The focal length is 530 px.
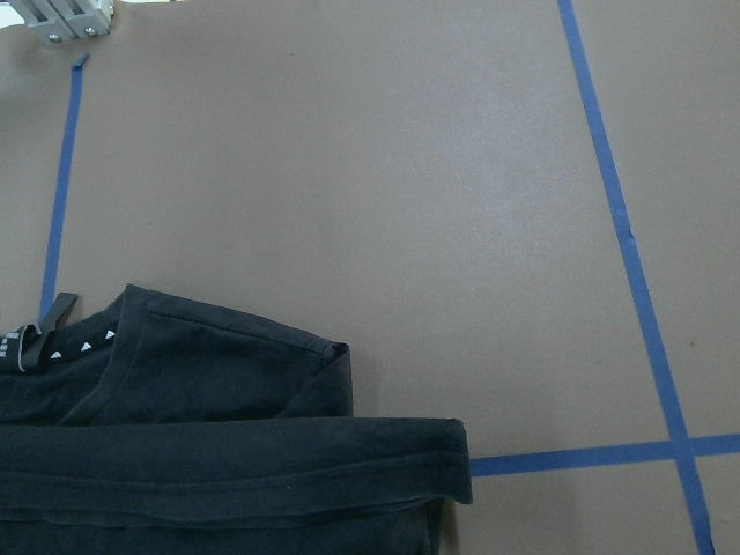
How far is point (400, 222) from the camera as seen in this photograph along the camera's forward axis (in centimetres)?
36.5

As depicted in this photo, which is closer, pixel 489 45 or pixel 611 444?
pixel 611 444

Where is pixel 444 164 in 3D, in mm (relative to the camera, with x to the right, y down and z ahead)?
(51, -78, 376)

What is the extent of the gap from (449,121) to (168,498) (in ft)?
1.013

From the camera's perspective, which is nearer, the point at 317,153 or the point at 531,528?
the point at 531,528

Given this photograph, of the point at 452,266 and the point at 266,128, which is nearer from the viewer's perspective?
the point at 452,266

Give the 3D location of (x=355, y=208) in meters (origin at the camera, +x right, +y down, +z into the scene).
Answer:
(-0.011, -0.047, 0.372)

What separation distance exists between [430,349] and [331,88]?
0.216 meters

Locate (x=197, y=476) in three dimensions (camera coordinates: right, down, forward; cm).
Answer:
(-10.2, 11.7, 31.2)

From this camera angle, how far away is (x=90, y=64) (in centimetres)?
44.9

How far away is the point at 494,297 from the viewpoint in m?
0.338

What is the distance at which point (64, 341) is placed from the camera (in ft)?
1.187

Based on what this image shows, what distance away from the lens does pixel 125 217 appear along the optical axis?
0.393 metres

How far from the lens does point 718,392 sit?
302mm

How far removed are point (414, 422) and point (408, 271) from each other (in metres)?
0.102

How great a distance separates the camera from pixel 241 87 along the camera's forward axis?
0.421m

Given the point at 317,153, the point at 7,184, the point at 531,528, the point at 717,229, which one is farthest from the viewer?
the point at 7,184

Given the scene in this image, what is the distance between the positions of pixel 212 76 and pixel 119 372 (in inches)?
9.43

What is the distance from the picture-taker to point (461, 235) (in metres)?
0.356

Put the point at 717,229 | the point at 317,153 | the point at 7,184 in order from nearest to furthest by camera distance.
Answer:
1. the point at 717,229
2. the point at 317,153
3. the point at 7,184

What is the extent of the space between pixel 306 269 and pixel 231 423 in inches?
4.28

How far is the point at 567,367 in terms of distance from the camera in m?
0.318

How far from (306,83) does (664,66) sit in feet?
0.857
